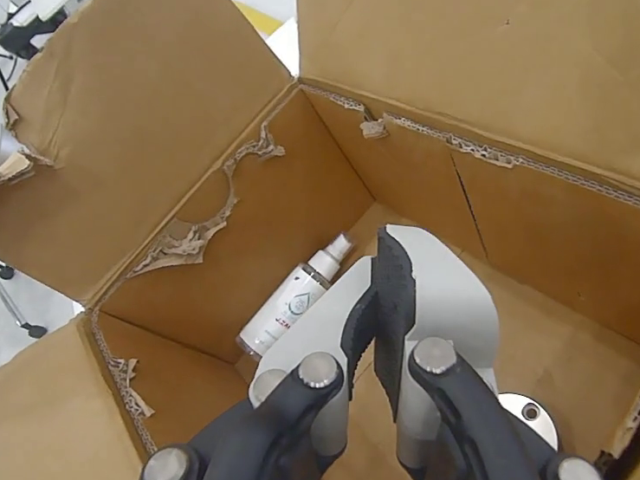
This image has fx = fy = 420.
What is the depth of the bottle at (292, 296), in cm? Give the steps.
Actual span ≈ 13.5 cm
Endpoints: (243, 348), (349, 239)
Span in the image = √((349 - 243)² + (348 - 239)²) = 152 px
Distance = focal length · actual span / span in the image = 420 · 13.5 / 152 = 37.3 cm
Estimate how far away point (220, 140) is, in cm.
29.4
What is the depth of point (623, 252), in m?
0.200
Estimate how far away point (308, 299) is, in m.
0.373
